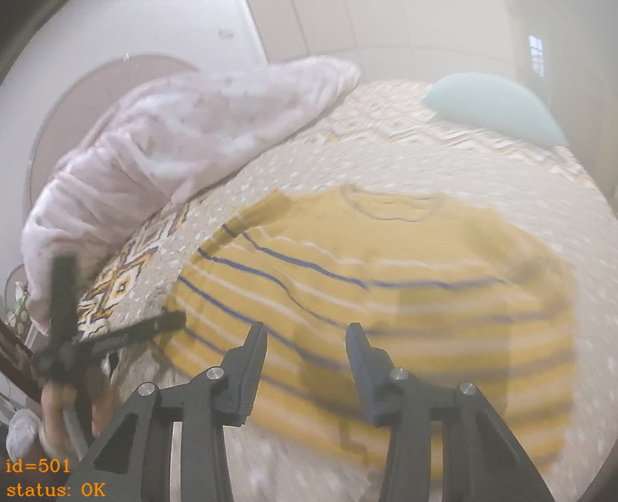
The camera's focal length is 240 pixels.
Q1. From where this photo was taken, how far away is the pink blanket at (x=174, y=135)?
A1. about 385 millimetres

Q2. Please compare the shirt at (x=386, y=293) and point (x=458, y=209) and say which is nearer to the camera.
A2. the shirt at (x=386, y=293)

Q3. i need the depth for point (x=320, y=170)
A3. about 392 millimetres

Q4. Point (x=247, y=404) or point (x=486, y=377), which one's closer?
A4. point (x=247, y=404)

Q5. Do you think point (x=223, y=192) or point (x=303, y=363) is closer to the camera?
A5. point (x=303, y=363)

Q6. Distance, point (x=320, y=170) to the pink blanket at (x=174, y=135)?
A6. about 316 millimetres

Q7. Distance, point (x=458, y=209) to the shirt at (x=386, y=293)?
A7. about 137 millimetres

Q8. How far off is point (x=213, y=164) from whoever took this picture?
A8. about 437 millimetres

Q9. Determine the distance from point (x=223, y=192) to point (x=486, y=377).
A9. about 473 millimetres

